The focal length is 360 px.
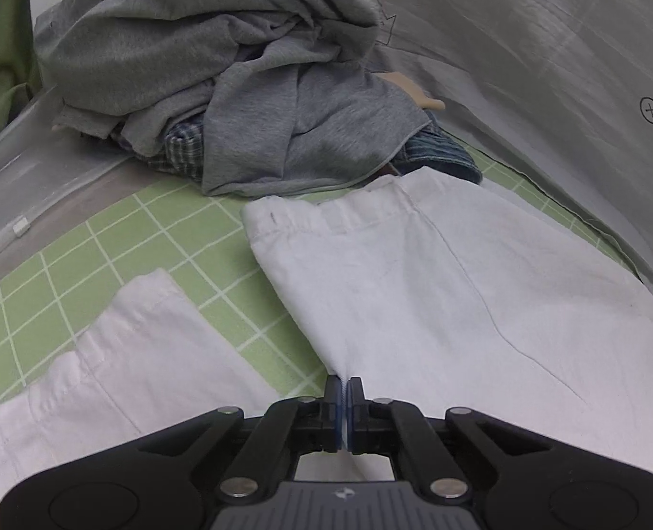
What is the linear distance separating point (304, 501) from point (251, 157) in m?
0.247

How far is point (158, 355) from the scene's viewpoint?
0.538 feet

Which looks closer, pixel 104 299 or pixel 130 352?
pixel 130 352

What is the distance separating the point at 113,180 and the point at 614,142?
50.1 centimetres

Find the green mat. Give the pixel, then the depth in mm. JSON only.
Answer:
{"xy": [106, 249], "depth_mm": 227}

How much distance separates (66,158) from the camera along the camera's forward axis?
292mm

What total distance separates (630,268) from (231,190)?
0.423 m

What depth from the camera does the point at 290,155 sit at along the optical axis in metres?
0.281

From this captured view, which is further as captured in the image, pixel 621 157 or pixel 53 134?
pixel 53 134

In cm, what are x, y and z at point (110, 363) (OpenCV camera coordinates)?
(-11.4, 4.9, 15.9)

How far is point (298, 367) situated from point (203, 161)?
0.178 m

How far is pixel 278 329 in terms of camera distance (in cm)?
20.1

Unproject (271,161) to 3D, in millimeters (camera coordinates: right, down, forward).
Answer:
(-43, -81, 270)

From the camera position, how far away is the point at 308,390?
176mm

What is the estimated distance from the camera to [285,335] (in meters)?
0.199

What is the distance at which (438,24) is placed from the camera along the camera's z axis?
0.370 m

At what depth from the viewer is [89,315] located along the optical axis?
19.0cm

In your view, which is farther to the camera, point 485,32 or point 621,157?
point 485,32
